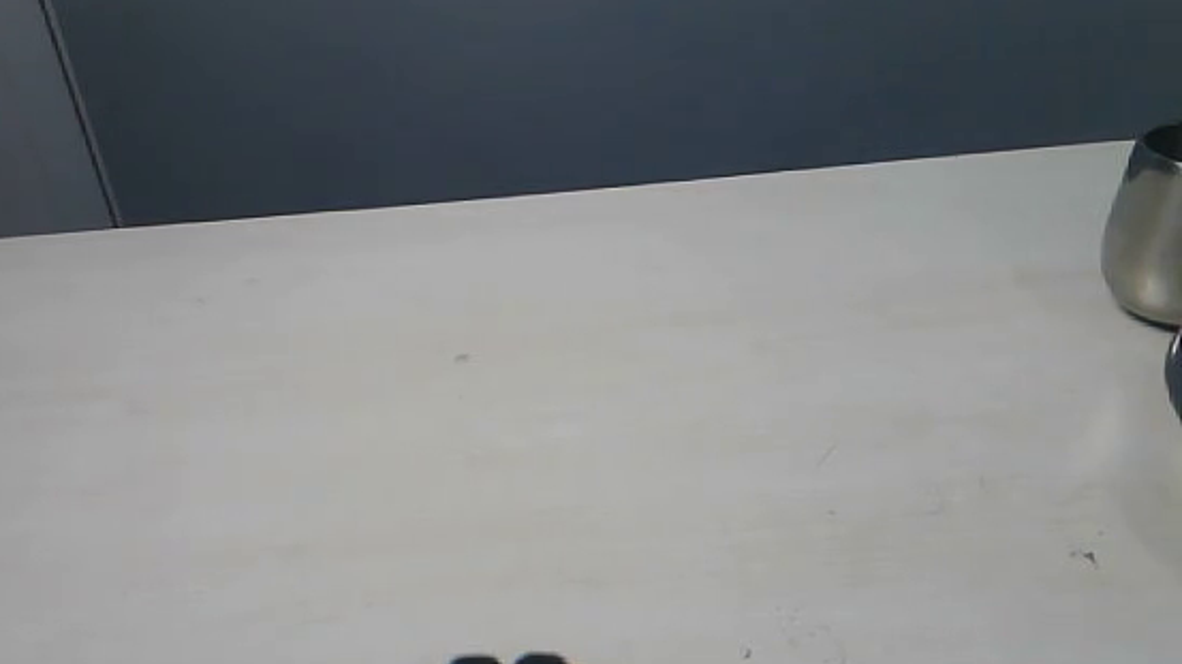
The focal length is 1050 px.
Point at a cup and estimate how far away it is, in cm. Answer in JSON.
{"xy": [1148, 227], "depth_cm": 48.9}
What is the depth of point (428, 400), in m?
0.507
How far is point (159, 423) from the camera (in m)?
0.508
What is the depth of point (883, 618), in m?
0.365
